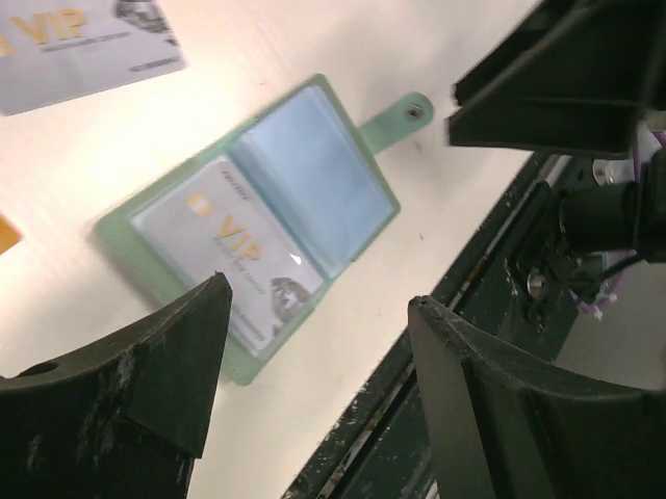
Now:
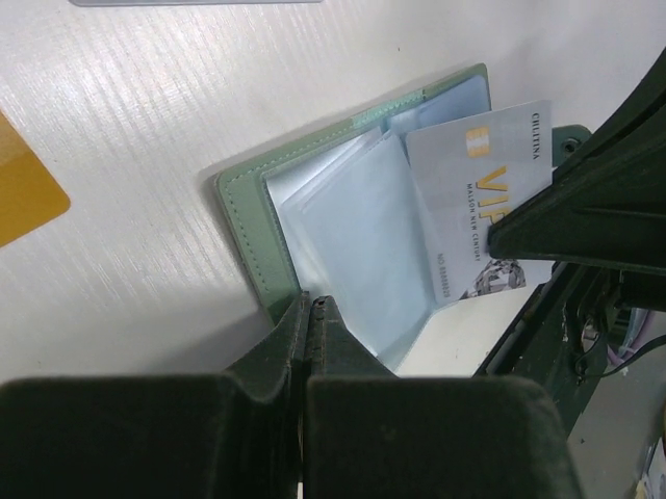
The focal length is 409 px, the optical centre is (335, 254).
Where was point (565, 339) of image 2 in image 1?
[515, 292]
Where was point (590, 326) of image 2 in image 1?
[535, 276]
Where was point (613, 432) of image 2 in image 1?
[609, 378]
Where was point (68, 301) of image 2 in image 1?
[27, 300]
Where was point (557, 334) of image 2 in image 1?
[502, 288]
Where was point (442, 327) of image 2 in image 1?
[357, 292]
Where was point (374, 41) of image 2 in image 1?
[236, 83]
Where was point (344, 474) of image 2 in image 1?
on the gripper
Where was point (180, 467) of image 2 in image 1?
on the gripper
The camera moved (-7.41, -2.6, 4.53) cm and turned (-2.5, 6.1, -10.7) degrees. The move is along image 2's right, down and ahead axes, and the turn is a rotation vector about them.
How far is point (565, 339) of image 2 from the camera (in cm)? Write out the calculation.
Same point in image 1: (515, 292)
Lens distortion: small
With the camera's turn undone = (515, 292) rotated by (2.5, -6.1, 10.7) degrees = (457, 300)
Parallax in x = 457 - 565 = -108 px
Pixels from centre = 457 - 335 = 122 px
Depth = (focal length * move right - pixels from centre * move ahead) / parallax = (409 * (-7.41) - 122 * 4.53) / (-108) = (-3030.69 - 552.66) / (-108) = -3583.35 / (-108) = 33.2 cm
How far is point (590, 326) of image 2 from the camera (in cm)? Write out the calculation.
Same point in image 1: (535, 276)
Lens distortion: small
With the camera's turn undone = (535, 276) rotated by (2.5, -6.1, 10.7) degrees = (478, 289)
Parallax in x = 478 - 590 = -112 px
Pixels from centre = 478 - 335 = 143 px
Depth = (focal length * move right - pixels from centre * move ahead) / parallax = (409 * (-7.41) - 143 * 4.53) / (-112) = (-3030.69 - 647.79) / (-112) = -3678.48 / (-112) = 32.8 cm
